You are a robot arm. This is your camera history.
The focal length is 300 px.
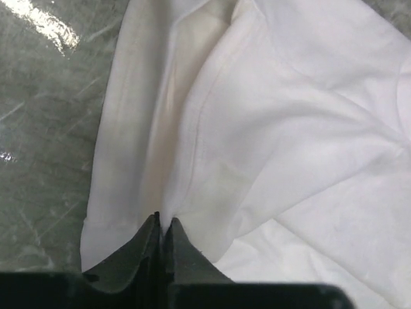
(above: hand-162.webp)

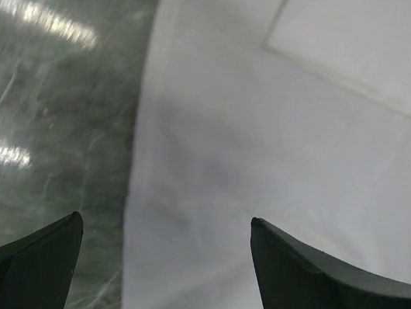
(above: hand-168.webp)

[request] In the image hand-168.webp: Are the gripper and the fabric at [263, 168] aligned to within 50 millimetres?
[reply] no
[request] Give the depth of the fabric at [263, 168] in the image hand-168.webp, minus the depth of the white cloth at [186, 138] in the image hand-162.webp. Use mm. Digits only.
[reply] 47
